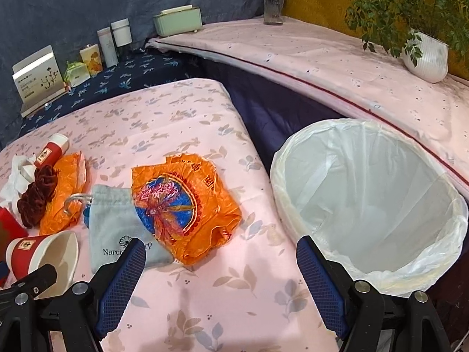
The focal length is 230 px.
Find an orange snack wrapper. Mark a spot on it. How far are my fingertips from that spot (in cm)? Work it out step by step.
Where the fingertips would meet: at (223, 245), depth ≈ 12.9 cm
Orange snack wrapper: at (182, 199), depth ≈ 22.0 cm
Ahead = object depth − fingertip depth = 22.0 − 12.9 = 9.1 cm
Right of the fingertips ≈ -3.9 cm
Down from the fingertips ≈ -2.0 cm
Distance = √(ahead² + right² + down²) = √(9.1² + (-3.9)² + (-2.0)²) = 10.1 cm
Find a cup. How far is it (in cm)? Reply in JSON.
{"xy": [39, 246], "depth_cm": 15.7}
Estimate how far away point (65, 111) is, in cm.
56.2
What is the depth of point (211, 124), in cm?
32.6
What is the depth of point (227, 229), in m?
0.190
